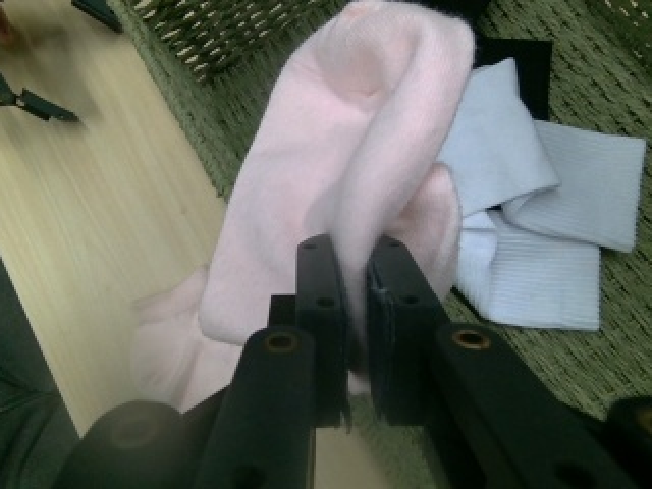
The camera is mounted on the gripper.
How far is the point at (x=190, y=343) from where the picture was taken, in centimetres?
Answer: 30.8 cm from the camera.
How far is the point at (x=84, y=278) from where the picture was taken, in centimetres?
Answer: 32.7 cm from the camera.
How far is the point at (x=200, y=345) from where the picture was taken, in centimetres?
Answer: 30.7 cm from the camera.
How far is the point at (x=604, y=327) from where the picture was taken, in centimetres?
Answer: 26.4 cm from the camera.
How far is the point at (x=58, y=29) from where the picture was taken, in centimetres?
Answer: 36.0 cm from the camera.
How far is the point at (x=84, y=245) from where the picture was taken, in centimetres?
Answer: 33.0 cm from the camera.
